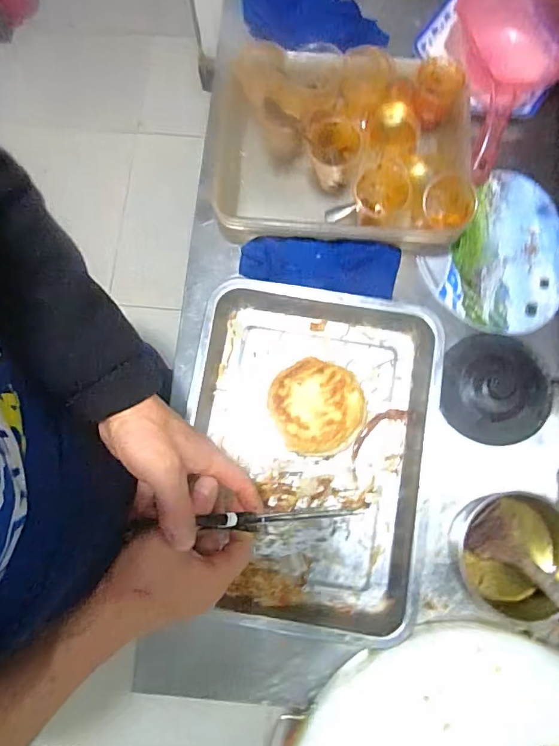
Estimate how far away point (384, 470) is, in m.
0.56
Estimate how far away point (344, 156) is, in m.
0.58
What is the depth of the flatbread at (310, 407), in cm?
58.6
